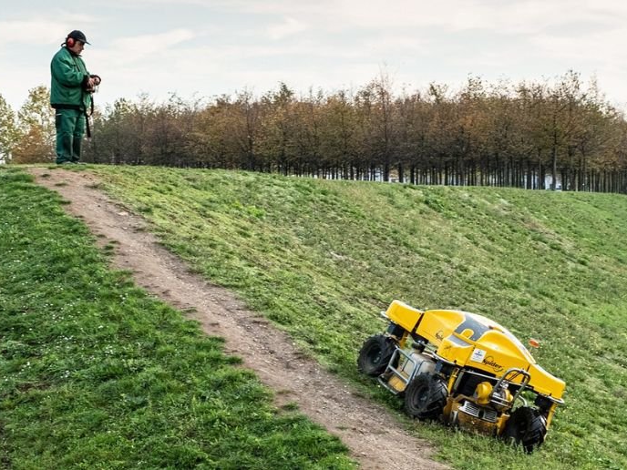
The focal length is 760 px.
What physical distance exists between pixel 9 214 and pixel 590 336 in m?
15.2

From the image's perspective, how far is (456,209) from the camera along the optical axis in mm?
31064

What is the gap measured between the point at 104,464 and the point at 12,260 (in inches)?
252

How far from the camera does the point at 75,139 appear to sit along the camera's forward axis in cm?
2010

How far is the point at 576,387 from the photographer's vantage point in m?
16.1

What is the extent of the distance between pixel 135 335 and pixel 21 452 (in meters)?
2.76

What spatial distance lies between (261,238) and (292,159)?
38105 mm

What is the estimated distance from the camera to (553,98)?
62.2m

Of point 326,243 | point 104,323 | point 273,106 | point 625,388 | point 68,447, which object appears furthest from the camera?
point 273,106

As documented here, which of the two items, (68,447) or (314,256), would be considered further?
(314,256)

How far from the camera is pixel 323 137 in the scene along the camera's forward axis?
183 feet

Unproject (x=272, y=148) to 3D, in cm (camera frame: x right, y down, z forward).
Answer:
(-300, -629, 5520)

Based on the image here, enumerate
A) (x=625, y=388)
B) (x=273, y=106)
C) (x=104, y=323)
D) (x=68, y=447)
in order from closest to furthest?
(x=68, y=447), (x=104, y=323), (x=625, y=388), (x=273, y=106)

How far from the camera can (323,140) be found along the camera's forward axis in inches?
2191

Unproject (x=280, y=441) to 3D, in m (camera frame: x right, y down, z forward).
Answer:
(-0.40, 2.50, 9.24)

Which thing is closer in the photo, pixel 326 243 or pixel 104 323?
pixel 104 323

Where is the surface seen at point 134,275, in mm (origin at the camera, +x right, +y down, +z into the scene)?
(-3216, 728, 13612)

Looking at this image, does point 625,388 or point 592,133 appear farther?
point 592,133

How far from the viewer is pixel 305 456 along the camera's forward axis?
900 cm

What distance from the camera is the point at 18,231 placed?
15.1 m

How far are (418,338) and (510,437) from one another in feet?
6.76

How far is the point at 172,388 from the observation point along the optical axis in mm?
10351

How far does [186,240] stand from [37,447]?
23.9ft
